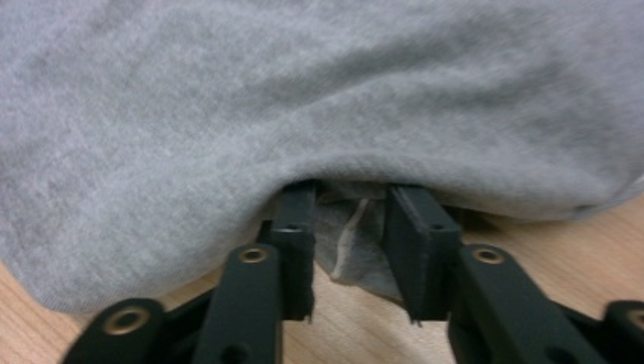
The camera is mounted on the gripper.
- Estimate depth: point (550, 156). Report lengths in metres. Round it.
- Roughly 0.09 m.
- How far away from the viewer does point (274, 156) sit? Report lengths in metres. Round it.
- It's roughly 0.09 m from the lens.
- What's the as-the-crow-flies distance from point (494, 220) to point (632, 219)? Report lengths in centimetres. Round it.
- About 6 cm.
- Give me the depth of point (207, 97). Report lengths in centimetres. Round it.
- Around 11 cm.
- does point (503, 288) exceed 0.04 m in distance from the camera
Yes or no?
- Yes
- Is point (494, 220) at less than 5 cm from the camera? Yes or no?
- No
